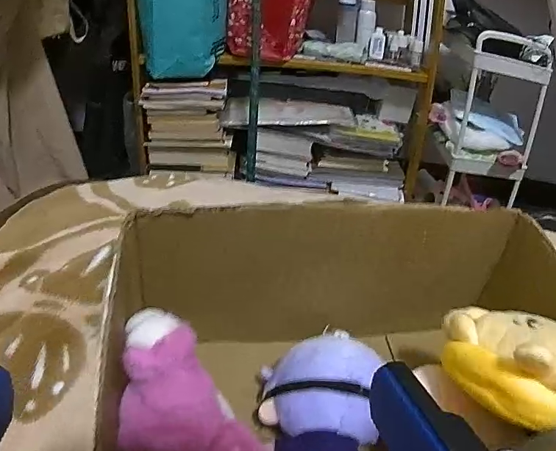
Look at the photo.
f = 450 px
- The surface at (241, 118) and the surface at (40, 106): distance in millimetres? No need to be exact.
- Approximately 461 millimetres.
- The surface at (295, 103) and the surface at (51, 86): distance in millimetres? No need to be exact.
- Approximately 564 millimetres.
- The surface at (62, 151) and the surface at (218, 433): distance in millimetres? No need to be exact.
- Approximately 945 millimetres.
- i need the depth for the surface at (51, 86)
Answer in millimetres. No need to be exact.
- Approximately 870 millimetres.
